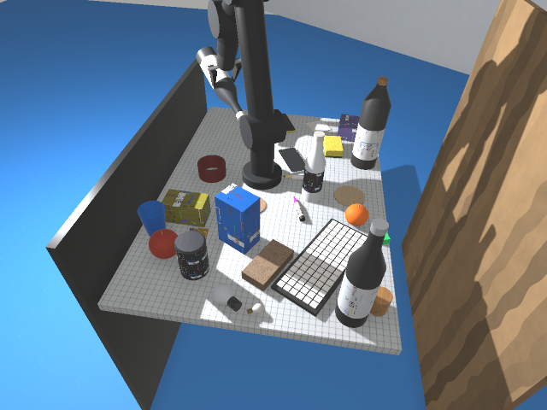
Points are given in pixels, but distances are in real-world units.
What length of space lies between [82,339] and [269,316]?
1.095 metres

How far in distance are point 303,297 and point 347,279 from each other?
0.160 m

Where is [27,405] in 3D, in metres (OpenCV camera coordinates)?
(-0.904, 0.738, 1.350)

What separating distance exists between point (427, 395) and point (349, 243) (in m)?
0.813

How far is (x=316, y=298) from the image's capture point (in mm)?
872

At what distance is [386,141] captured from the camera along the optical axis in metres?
2.753

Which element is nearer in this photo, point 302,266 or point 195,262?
point 195,262

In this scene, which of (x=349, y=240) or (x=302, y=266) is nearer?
(x=302, y=266)

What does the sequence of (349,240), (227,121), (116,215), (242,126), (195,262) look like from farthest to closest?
(227,121) → (242,126) → (349,240) → (116,215) → (195,262)

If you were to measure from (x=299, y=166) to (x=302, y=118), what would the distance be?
1.143ft

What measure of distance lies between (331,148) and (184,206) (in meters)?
0.585

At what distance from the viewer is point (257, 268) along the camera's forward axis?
91.7cm

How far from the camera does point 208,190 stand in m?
1.173

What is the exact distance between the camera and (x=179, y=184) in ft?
3.907

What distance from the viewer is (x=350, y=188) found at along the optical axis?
3.936 feet

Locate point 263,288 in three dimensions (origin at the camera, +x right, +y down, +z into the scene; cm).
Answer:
(-2.4, 20.3, 89.1)

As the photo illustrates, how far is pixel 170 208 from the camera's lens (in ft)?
3.357

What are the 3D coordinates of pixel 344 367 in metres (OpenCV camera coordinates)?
(0.286, 0.661, 1.489)

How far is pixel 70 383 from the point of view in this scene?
1412 millimetres

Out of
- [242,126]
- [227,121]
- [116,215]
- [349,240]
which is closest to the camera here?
[116,215]

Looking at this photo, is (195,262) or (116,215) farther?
(116,215)

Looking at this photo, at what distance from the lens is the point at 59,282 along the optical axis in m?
1.745

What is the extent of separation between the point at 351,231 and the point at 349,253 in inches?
3.19
